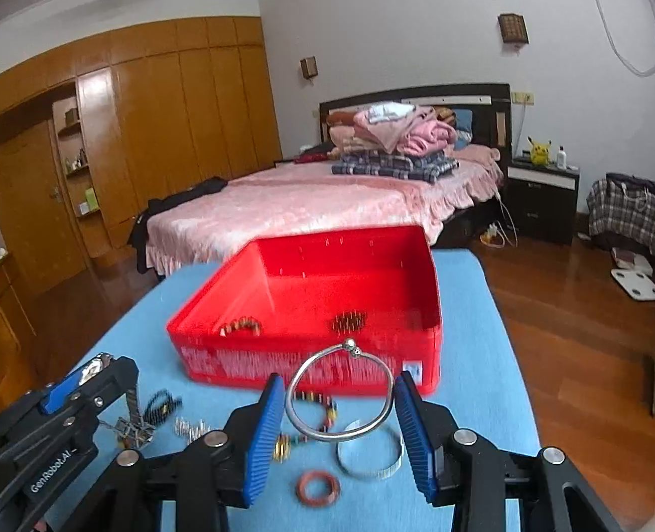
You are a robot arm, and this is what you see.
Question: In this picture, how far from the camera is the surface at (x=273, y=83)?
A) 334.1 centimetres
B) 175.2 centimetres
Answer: A) 334.1 centimetres

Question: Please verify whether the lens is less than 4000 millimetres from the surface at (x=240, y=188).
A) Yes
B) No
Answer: A) Yes

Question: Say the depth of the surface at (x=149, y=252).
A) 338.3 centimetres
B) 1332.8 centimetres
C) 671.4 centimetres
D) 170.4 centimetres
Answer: D) 170.4 centimetres

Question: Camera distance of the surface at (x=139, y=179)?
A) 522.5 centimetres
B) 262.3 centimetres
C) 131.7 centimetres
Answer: B) 262.3 centimetres

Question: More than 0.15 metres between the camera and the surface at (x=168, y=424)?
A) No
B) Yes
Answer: B) Yes

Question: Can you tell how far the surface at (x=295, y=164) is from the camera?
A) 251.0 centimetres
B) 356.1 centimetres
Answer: A) 251.0 centimetres

